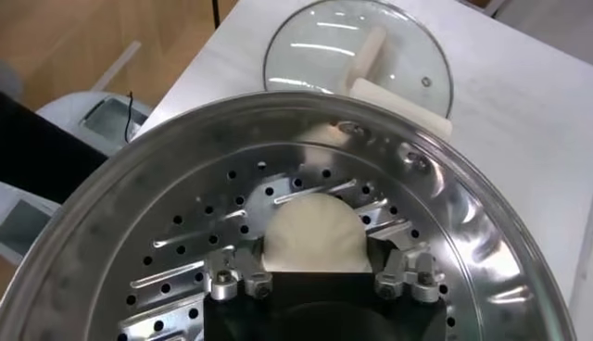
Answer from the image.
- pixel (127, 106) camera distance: 980 millimeters.
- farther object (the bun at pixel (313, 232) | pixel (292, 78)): Pixel (292, 78).
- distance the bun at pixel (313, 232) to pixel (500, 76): 438 millimeters.
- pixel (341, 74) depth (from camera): 450 millimeters.
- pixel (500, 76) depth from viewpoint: 471 millimeters.
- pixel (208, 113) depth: 183 millimeters.
